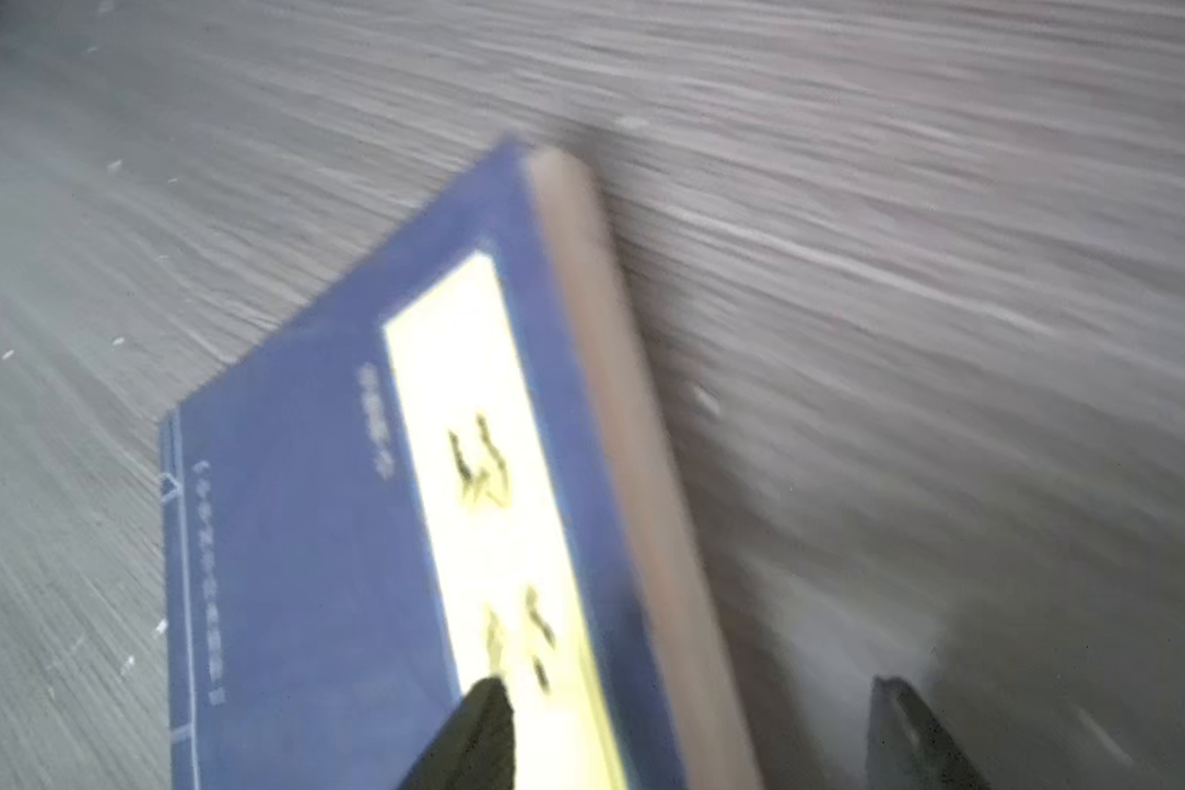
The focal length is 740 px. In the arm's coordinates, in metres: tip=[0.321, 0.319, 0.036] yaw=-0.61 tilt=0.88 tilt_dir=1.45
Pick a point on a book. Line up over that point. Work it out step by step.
Book: pixel (426, 523)
Where the gripper would land: (756, 681)
Offset right in the image ≈ -0.056 m
Offset up in the image ≈ 0.023 m
Image right, in the arm's axes = (cos(yaw), sin(yaw)) = (cos(-0.61), sin(-0.61)) = (0.820, -0.573)
Image up, in the arm's axes = (-sin(yaw), cos(yaw)) = (0.573, 0.820)
Move = offset right × image right + offset up × image up = -0.056 × (0.820, -0.573) + 0.023 × (0.573, 0.820) = (-0.033, 0.051) m
Goal = tip + move = (0.321, 0.319) + (-0.033, 0.051) = (0.288, 0.370) m
Distance to move = √((-0.033)² + 0.051²) = 0.061 m
Lined up before moving (within 0.02 m)? 0.061 ≥ 0.02, so no
